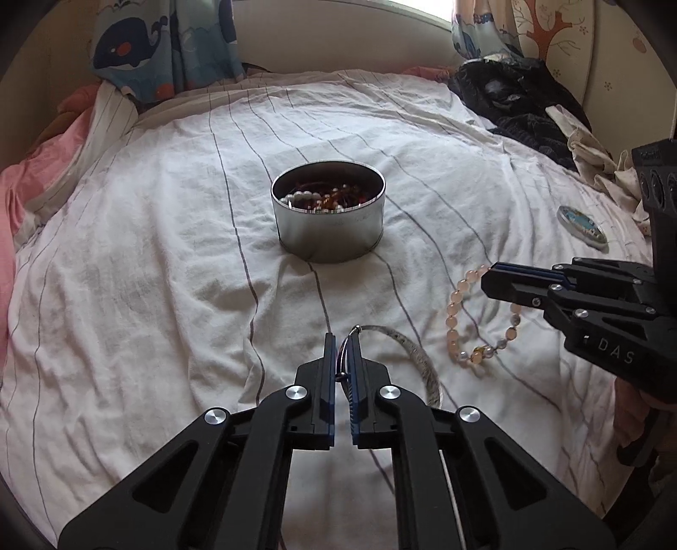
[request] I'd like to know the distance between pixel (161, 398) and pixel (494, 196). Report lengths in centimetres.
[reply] Roughly 38.6 cm in a straight line.
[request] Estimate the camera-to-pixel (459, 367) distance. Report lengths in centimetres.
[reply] It's roughly 15.0 cm from the lens.
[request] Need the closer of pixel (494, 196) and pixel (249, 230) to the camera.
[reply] Pixel (249, 230) is closest.
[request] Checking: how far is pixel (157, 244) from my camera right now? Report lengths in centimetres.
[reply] It's 17.8 cm away.
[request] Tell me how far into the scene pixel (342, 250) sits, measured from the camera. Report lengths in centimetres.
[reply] Pixel (342, 250) sits about 20.4 cm away.
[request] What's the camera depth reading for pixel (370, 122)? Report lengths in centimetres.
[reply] Maybe 48.6 cm.
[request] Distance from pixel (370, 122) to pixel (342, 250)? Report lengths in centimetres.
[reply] 42.3 cm
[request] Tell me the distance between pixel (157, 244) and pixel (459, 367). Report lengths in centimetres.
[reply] Just about 24.5 cm.
